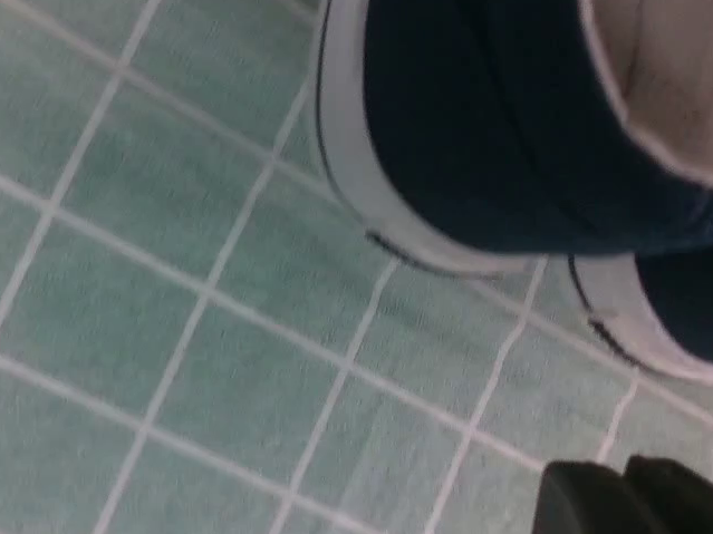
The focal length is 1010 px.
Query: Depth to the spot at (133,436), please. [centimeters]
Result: 27.2 centimeters, roughly.
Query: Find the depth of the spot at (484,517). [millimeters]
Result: Looks like 322 millimeters.
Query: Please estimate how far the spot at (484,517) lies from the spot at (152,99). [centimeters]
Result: roughly 16.4 centimeters
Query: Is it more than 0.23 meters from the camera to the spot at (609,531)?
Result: No
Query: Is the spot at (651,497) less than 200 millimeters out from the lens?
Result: Yes
